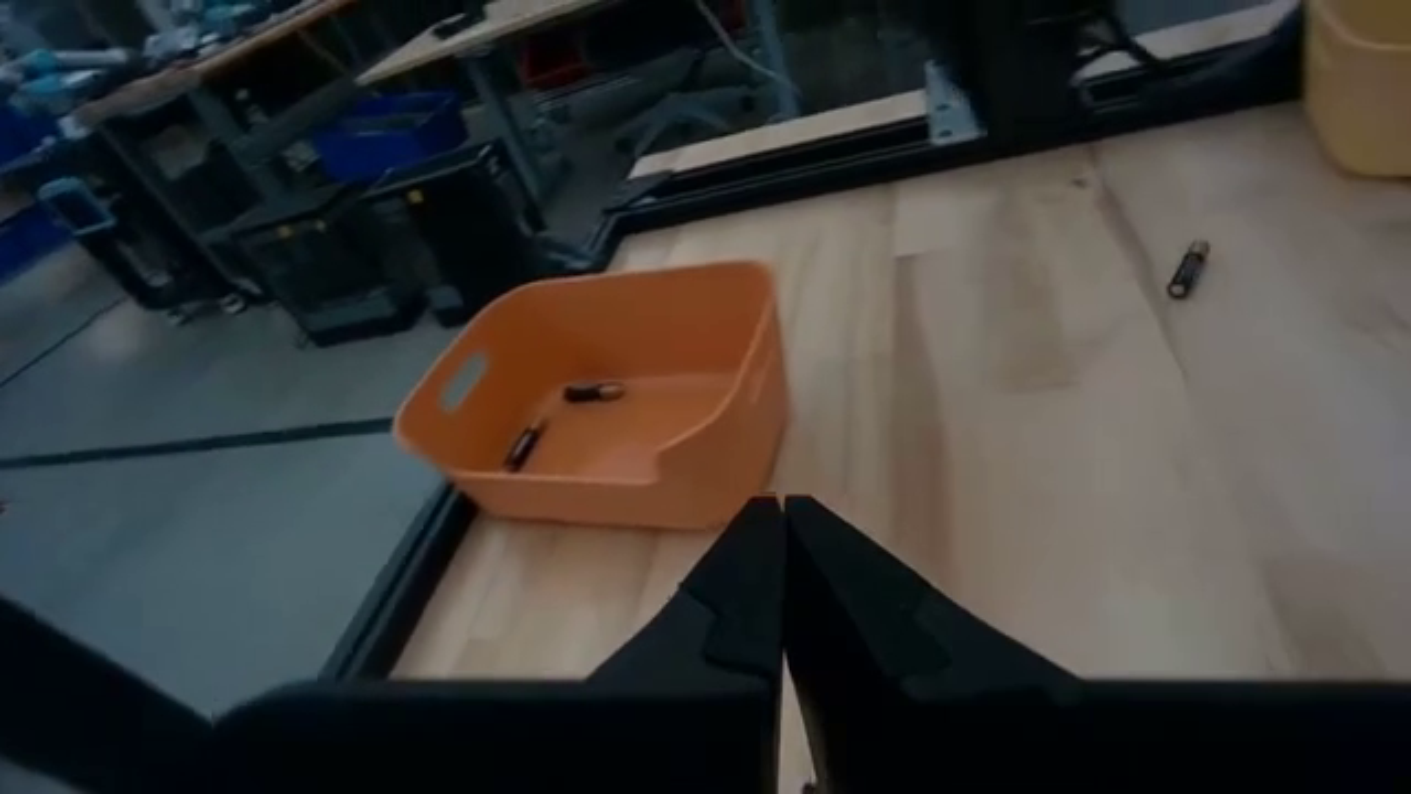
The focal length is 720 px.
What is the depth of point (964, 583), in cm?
29.8
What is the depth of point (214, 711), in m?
1.565
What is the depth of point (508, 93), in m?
3.488
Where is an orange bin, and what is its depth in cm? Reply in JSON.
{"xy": [673, 459], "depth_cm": 31.2}
